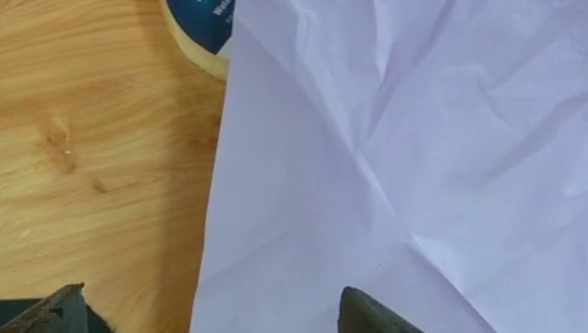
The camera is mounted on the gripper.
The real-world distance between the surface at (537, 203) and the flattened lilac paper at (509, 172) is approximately 2.6 centimetres.
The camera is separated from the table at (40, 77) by 32.0 centimetres.
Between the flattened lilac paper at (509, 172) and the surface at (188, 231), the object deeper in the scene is the flattened lilac paper at (509, 172).
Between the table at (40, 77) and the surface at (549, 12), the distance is 31.9 centimetres.
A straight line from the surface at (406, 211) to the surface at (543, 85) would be 12.4 centimetres long.
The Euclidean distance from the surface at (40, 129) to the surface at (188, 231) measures 10.1 centimetres.
